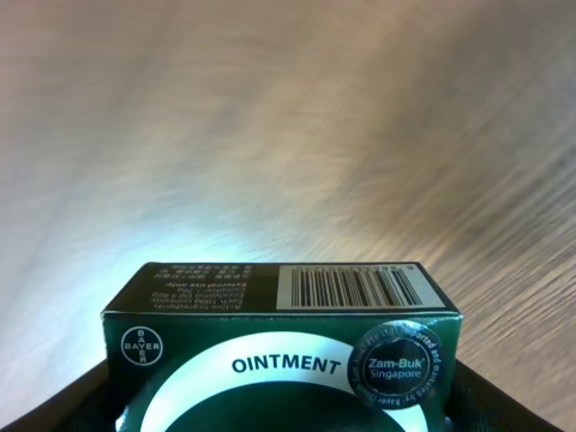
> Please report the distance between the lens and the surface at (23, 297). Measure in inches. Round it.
That's 9in.
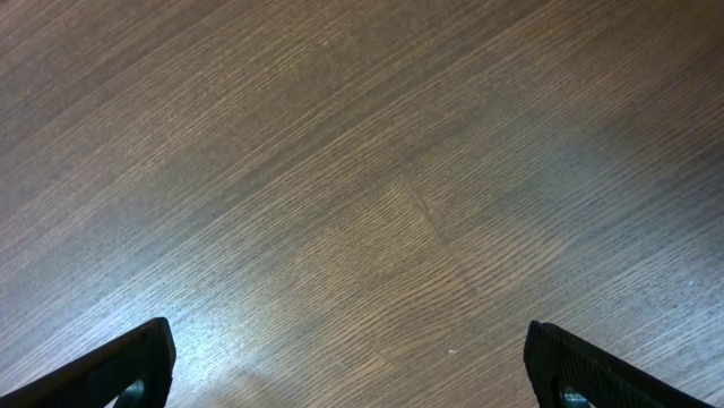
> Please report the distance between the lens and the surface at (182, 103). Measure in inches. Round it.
That's 10in.
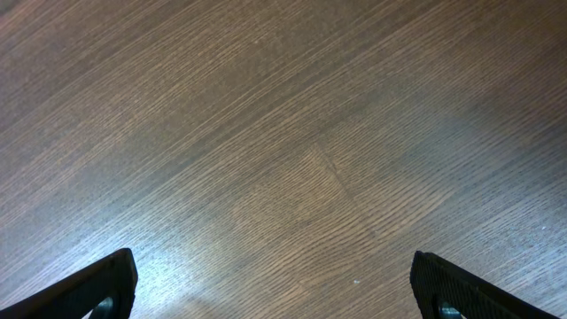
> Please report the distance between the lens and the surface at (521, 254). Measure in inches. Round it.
That's 9in.
